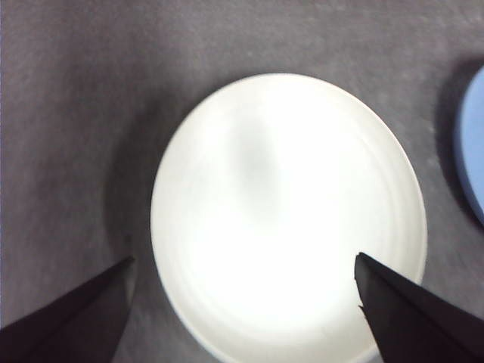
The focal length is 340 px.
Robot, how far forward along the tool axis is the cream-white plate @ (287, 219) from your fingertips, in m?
approx. 0.128 metres
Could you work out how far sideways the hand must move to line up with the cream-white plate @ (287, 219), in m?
right 0.029 metres
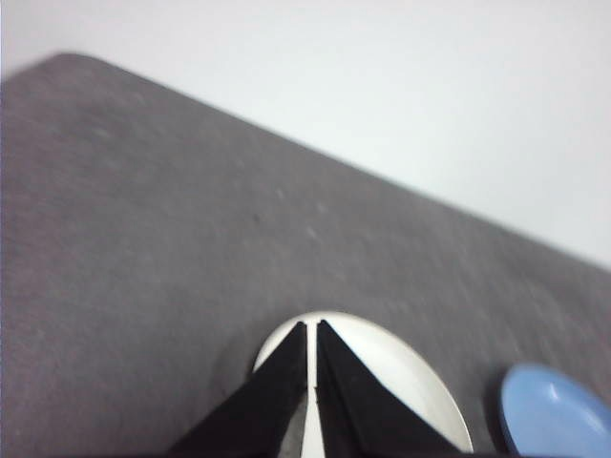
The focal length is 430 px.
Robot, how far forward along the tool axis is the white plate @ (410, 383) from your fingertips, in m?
approx. 0.238 metres
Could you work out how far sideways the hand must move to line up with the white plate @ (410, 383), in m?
right 0.094 metres
